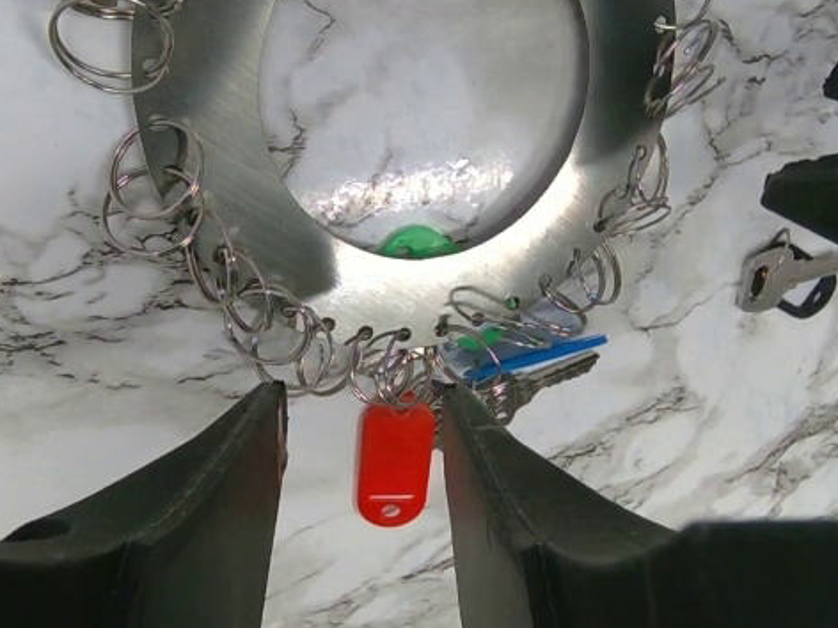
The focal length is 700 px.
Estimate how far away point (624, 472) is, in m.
0.268
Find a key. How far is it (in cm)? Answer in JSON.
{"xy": [774, 272], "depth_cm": 24.8}
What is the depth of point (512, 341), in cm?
21.7
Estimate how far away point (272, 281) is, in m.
0.180
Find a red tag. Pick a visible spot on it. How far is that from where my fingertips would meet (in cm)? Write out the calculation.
Where the fingertips would meet: pixel (362, 399), depth: about 14.9 cm
Red tag: pixel (396, 437), depth: about 21.2 cm
Ahead = object depth - fingertip depth = 21.2 - 14.9 = 6.3 cm
Right of the fingertips: about 0.8 cm
Down from the fingertips: about 2.0 cm
Total distance = sqrt(ahead^2 + right^2 + down^2) = sqrt(6.3^2 + 0.8^2 + 2.0^2) = 6.7 cm
